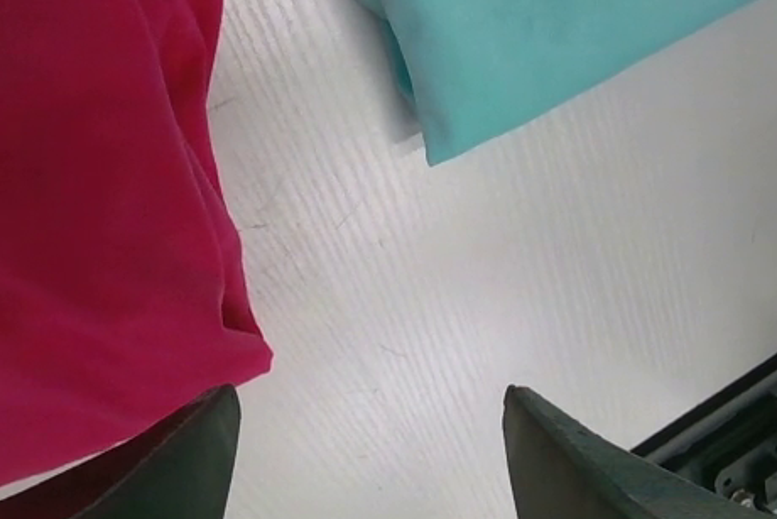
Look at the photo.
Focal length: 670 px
the pink cloth at x=39, y=293 side relative to gripper (left/right) ... left
the teal cloth at x=512, y=7 lateral position vs fingertips ... right 0.042 m
forward distance from the jaw tips along the tool axis to the pink cloth at x=39, y=293 ... 0.032 m
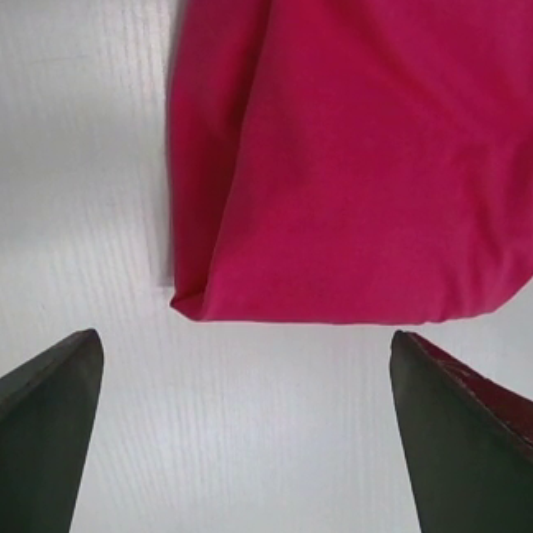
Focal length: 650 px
the pink cloth at x=398, y=55 side relative to gripper (left/right) ... right
forward distance from the jaw tips along the tool axis to the pink cloth at x=398, y=55 ... 0.129 m
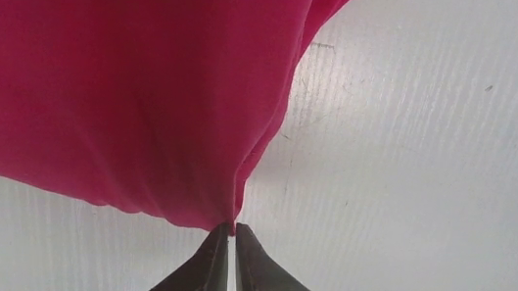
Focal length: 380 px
the pink cloth at x=118, y=77 side relative to gripper (left/right) ... left
forward distance from the jaw tips along the tool axis to the pink cloth at x=118, y=77 ... 0.018 m
